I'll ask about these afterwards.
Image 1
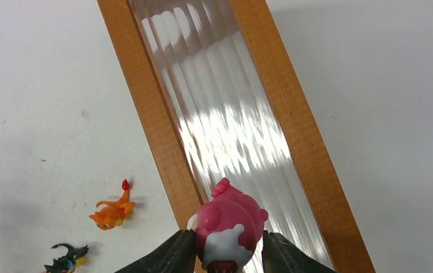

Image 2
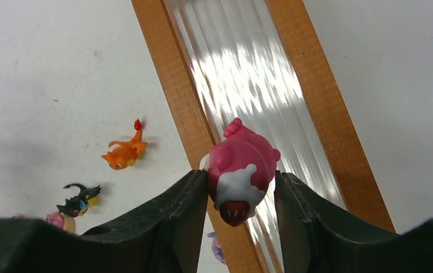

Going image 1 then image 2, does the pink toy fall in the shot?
no
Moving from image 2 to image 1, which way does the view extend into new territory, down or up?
up
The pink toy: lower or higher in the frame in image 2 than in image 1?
higher
